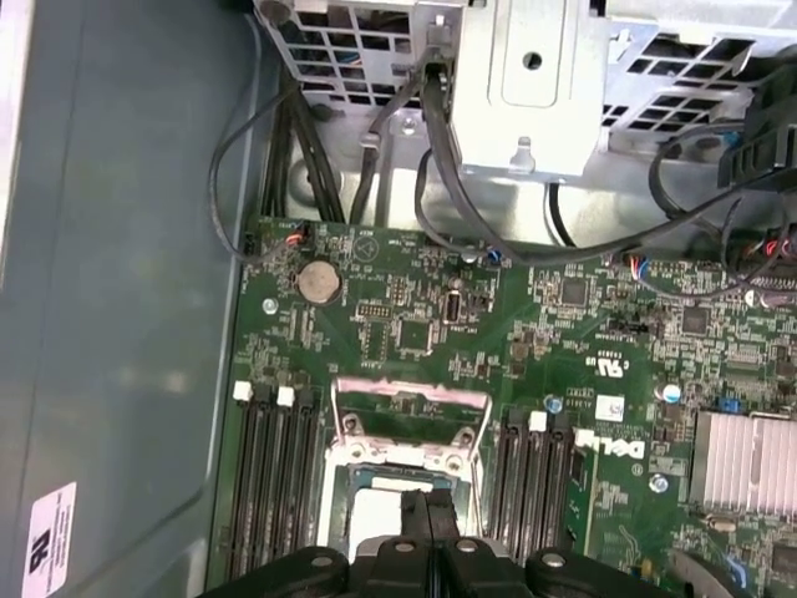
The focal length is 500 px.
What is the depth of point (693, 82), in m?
0.195
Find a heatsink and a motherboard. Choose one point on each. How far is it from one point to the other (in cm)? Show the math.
Heatsink: pixel (745, 455), depth ≈ 22.0 cm
Motherboard: pixel (607, 420), depth ≈ 23.4 cm
Gap across the image ≈ 5.8 cm
Depth gap = 23.4 − 22.0 = 1.4 cm
Straight-line distance = √(gap across the image² + depth gap²) = √(5.8² + 1.4²) = 6.0 cm
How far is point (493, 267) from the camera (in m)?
0.239
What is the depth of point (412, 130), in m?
0.255
